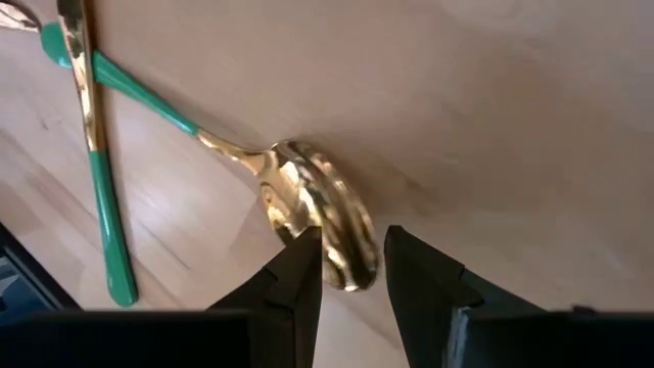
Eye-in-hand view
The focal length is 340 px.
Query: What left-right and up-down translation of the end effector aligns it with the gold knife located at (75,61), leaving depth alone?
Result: Adjust 13.6 cm left and 5.5 cm up.
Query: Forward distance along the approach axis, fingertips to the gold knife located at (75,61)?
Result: Close to 8.1 cm.
